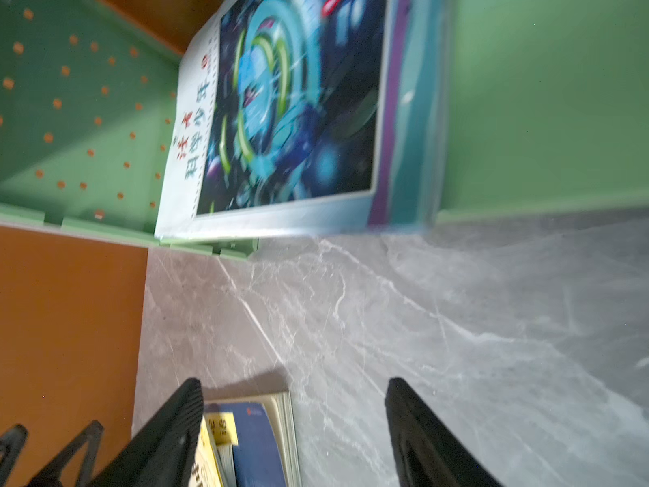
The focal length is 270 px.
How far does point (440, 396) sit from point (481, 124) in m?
0.177

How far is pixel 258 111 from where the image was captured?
0.545 ft

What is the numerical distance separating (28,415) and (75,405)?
0.071 meters

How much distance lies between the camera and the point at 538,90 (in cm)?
8.5

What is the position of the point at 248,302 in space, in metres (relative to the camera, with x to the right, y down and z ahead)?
(-0.104, 0.074, 0.357)

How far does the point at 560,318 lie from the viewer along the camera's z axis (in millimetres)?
173

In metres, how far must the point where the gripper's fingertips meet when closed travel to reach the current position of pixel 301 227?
0.062

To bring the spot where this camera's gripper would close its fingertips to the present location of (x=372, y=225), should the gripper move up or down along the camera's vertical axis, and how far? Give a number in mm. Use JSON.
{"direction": "up", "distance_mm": 54}

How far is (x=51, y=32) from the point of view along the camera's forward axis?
0.674ft

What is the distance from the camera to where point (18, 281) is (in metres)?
0.491

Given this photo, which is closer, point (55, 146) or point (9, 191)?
point (9, 191)

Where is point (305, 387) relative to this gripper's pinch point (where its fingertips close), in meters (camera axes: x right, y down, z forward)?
(-0.009, 0.087, 0.182)

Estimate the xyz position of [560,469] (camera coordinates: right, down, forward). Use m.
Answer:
(0.124, 0.112, 0.165)

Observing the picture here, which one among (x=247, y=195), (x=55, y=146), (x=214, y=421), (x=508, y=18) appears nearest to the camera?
(x=508, y=18)

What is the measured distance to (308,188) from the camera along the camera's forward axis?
0.413 feet

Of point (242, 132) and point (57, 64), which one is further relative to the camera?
point (57, 64)

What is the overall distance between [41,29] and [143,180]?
136mm

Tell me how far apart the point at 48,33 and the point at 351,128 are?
0.959ft

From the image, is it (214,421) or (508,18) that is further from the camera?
(214,421)

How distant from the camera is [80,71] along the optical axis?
0.222 metres

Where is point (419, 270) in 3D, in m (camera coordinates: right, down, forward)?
(0.073, 0.019, 0.227)

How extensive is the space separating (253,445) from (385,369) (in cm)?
16.9

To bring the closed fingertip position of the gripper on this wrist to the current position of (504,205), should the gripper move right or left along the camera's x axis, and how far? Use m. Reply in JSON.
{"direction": "right", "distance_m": 0.064}

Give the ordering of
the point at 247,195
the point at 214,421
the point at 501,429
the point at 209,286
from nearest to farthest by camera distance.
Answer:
the point at 247,195 → the point at 501,429 → the point at 214,421 → the point at 209,286

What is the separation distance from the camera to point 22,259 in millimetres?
503

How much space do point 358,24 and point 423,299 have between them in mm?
175

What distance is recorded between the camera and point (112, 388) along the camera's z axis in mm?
568
